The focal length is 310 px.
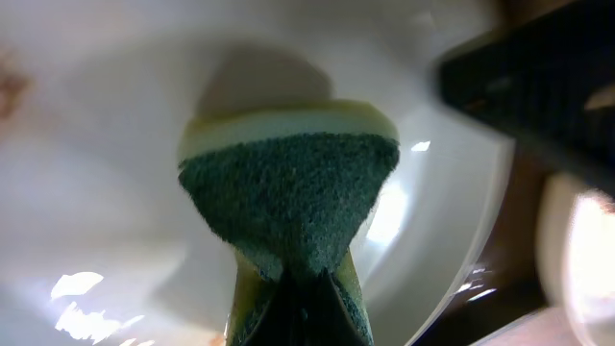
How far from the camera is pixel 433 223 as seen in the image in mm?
144

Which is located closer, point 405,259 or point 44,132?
point 44,132

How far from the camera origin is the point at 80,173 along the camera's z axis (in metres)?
0.093

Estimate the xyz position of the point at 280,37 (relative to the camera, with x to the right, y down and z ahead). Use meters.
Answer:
(-0.008, -0.040, 0.091)

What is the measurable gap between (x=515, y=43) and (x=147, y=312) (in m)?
0.154

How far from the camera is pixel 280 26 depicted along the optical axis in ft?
0.297

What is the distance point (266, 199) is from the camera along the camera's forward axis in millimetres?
74

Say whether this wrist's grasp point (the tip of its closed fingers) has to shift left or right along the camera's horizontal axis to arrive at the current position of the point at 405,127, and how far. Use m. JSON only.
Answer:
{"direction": "right", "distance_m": 0.038}

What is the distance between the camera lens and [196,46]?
0.086m

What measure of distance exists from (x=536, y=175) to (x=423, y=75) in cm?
8.9

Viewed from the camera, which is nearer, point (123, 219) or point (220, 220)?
point (220, 220)

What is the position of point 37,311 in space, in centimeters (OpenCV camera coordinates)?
(-9.1, 4.7, 10.5)

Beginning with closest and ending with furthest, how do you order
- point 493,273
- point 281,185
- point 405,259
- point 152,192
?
point 281,185 → point 152,192 → point 405,259 → point 493,273

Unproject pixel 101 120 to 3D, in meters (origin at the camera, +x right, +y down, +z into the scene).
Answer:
(-0.060, -0.015, 0.089)

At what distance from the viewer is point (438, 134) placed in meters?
0.126

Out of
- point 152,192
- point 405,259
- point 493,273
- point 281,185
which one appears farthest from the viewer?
point 493,273

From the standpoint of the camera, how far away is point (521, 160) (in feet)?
0.476

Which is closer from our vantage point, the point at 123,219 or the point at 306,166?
the point at 306,166

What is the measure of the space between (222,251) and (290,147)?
0.192ft

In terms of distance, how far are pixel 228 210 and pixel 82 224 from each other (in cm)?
5.6

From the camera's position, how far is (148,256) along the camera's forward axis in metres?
0.106

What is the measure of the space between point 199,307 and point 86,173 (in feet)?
0.208

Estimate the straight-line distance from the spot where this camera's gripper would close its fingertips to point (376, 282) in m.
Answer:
0.064

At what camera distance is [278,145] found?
7.5 centimetres

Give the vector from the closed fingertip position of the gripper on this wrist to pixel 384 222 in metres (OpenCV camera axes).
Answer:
(0.034, -0.013, 0.040)

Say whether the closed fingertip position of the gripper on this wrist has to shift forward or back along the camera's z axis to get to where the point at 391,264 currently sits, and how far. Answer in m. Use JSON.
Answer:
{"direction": "forward", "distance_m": 0.051}

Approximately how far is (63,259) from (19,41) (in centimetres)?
6.6
